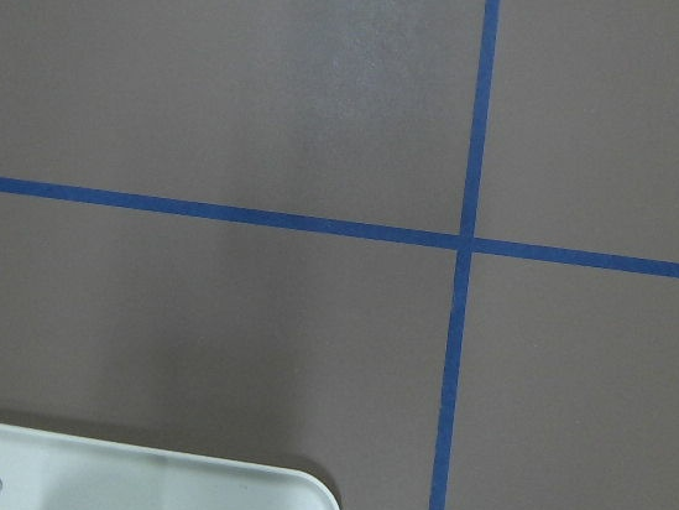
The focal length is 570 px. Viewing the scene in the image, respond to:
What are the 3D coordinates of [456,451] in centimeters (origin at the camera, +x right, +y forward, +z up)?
(7.6, 36.8, -12.7)

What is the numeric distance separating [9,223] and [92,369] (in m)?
0.114

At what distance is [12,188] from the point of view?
14.98 inches

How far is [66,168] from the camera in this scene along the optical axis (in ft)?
1.257

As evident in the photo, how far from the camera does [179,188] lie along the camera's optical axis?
0.383 m

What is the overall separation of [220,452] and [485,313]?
0.639 ft

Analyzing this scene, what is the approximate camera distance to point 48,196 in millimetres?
380

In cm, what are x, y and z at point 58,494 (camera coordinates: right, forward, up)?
(-17.8, 35.5, -15.2)

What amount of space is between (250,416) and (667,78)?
0.365 metres

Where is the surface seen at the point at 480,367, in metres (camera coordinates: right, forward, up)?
(0.092, 0.375, -0.073)

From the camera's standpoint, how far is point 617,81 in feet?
1.311

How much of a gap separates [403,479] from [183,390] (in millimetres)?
154

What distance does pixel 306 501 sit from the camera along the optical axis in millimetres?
357

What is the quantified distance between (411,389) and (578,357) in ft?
0.367

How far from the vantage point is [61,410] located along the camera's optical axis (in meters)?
0.365

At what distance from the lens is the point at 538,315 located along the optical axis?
0.379m

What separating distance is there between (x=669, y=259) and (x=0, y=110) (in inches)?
18.28

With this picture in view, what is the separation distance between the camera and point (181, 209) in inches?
15.01

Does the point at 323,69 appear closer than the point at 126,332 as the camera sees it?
No

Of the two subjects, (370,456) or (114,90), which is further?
(114,90)
